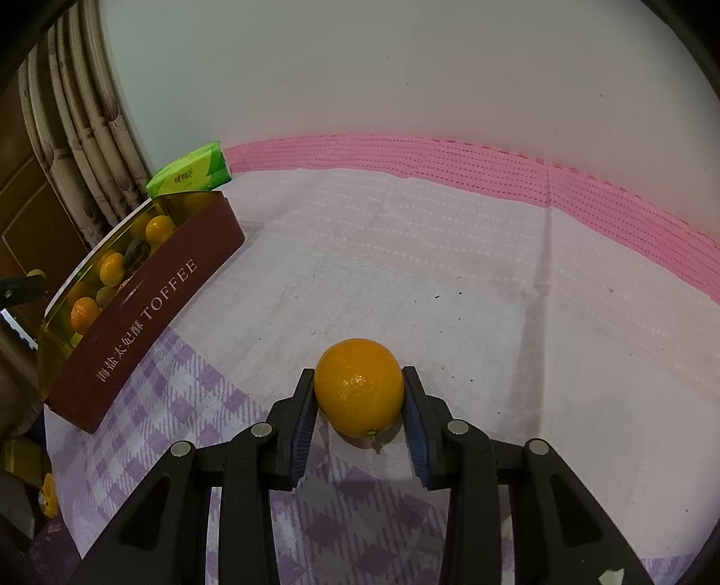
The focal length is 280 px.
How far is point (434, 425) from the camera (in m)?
0.08
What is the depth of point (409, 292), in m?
0.16
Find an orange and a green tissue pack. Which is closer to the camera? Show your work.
Orange: at (358, 376), depth ≈ 9.7 cm
Green tissue pack: at (201, 169), depth ≈ 32.9 cm
Compare the depths: 9.7 < 32.9
Answer: orange
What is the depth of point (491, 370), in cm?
12.2
